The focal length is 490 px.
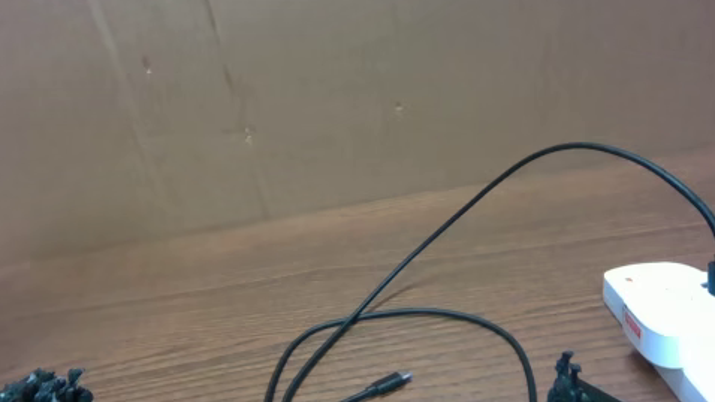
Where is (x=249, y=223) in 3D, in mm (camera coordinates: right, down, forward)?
(-149, 31, 655)

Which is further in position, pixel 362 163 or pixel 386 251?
pixel 362 163

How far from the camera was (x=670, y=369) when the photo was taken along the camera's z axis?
0.290 meters

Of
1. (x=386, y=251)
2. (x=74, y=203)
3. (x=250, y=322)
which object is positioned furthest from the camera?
(x=74, y=203)

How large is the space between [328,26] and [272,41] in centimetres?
6.7

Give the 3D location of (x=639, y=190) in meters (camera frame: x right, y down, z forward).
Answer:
(0.291, -0.010, 0.531)

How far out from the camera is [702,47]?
0.560 metres

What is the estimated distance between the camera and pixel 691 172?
1.786 ft

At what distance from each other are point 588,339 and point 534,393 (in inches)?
2.62

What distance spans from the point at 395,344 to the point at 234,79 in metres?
0.380

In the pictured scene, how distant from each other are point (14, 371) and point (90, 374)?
99 millimetres

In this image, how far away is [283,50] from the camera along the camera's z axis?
0.574 m

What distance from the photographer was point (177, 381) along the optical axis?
383mm

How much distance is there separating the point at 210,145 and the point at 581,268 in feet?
1.465

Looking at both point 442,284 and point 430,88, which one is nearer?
point 442,284

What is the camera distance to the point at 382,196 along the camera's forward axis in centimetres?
63.9

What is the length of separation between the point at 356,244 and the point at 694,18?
1.406 ft

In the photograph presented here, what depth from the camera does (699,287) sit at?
293 mm

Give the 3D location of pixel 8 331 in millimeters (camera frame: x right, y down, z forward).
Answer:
(-397, 148, 509)

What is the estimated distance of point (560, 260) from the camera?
443 mm

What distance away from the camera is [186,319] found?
1.535ft

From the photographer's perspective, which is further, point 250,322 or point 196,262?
point 196,262

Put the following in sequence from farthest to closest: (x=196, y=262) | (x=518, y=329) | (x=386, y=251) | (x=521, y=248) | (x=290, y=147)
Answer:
(x=290, y=147)
(x=196, y=262)
(x=386, y=251)
(x=521, y=248)
(x=518, y=329)
